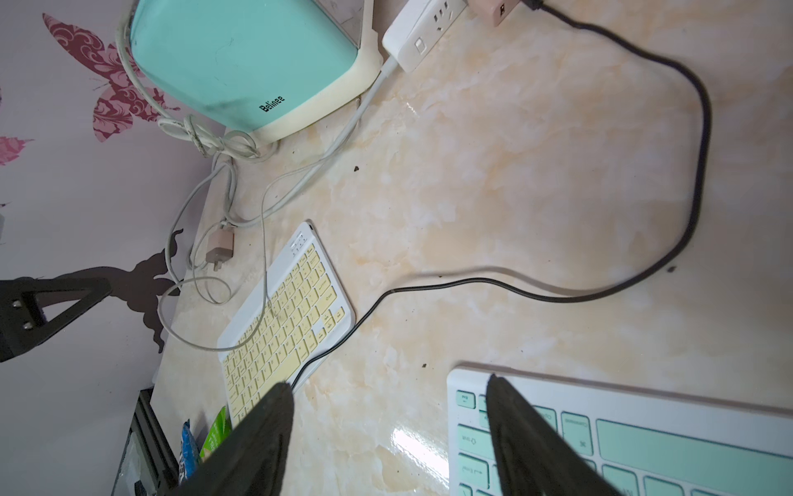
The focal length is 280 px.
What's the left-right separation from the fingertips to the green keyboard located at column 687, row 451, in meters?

right 0.151

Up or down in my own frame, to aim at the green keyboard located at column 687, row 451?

down

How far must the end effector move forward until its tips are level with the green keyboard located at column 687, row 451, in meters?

0.019

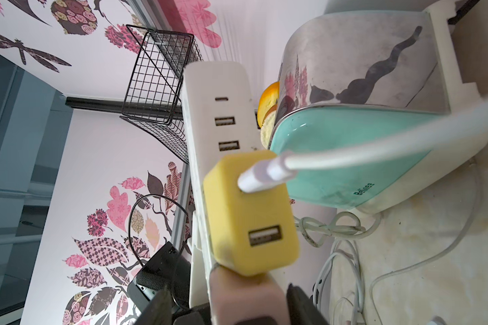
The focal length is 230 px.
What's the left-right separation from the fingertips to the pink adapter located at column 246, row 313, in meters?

right 0.006

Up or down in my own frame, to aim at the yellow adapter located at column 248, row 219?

up

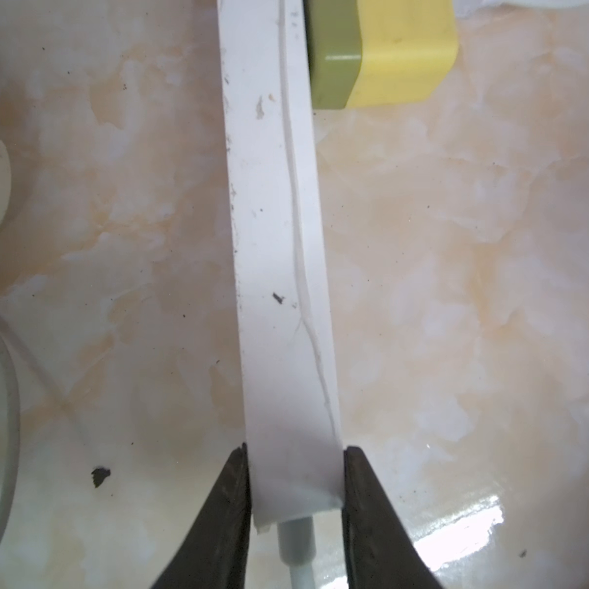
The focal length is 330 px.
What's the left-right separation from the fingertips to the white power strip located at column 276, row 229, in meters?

left 0.004

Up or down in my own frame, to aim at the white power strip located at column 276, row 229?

up

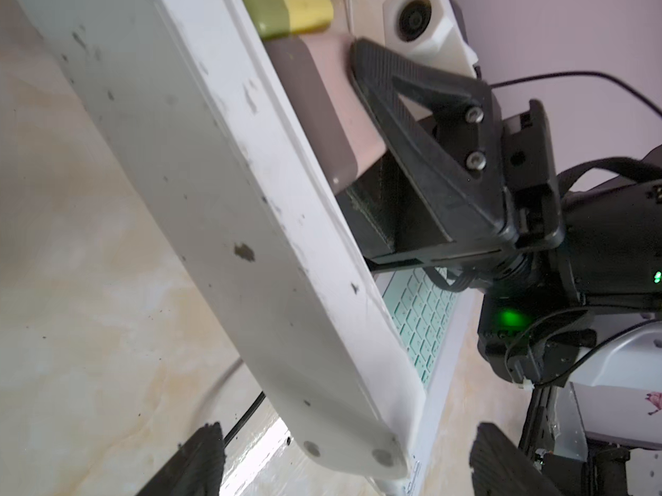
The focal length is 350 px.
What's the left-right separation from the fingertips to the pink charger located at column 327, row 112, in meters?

left 0.005

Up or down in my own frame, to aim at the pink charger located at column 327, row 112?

up

